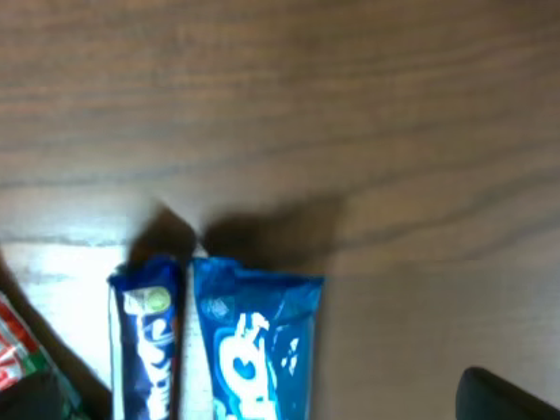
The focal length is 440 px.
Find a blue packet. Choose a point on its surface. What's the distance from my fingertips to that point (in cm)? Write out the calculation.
Where the fingertips would meet: at (251, 403), depth ≈ 9.5 cm
Blue packet: at (145, 286), depth ≈ 18.8 cm
Forward = object depth - fingertip depth = 18.8 - 9.5 = 9.3 cm
Right of the fingertips ≈ -4.5 cm
Down from the fingertips ≈ -1.6 cm
Distance = √(forward² + right² + down²) = √(9.3² + (-4.5)² + (-1.6)²) = 10.5 cm
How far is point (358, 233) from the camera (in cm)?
19.8
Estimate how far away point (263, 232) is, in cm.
19.9
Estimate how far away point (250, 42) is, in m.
0.169
